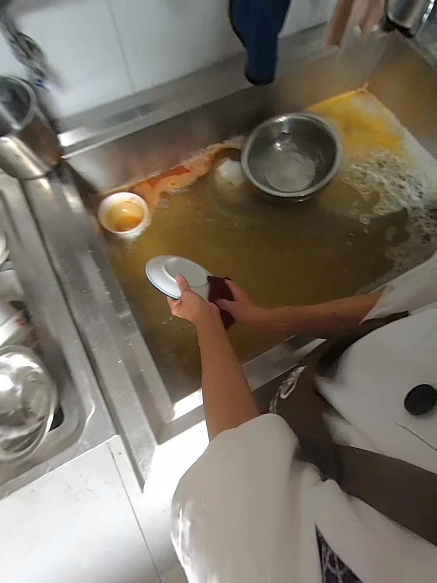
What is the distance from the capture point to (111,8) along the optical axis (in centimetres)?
51.2

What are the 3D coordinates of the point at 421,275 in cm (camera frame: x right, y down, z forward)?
(22.8, -1.8, 28.8)

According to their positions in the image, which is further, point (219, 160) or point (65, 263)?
point (219, 160)

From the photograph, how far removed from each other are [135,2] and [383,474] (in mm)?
813

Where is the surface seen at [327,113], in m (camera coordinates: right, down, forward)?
(0.310, -0.508, 0.733)

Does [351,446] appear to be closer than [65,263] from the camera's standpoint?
Yes

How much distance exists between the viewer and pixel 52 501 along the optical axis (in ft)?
3.346

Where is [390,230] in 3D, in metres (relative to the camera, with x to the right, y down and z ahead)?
(0.456, -0.163, 0.682)

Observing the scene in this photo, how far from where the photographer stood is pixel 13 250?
0.571 m

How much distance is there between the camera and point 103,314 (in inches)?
19.03

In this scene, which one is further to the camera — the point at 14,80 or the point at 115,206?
the point at 115,206

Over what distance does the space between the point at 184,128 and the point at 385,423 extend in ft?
2.427

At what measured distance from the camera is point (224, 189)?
74.8cm

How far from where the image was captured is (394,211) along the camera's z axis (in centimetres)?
69.0

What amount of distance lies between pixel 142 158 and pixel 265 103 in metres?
0.397

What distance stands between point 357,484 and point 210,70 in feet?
2.504

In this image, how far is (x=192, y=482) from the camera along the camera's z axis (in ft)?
0.758

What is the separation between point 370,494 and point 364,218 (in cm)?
70.1

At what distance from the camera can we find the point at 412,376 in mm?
173

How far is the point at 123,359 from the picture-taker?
18.08 inches

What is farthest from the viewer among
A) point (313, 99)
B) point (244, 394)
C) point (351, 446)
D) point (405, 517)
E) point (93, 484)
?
point (93, 484)

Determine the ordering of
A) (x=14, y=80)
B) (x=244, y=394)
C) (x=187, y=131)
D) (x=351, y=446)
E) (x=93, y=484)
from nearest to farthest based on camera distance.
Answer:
(x=351, y=446), (x=244, y=394), (x=14, y=80), (x=187, y=131), (x=93, y=484)

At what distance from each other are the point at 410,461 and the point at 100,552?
142.2cm
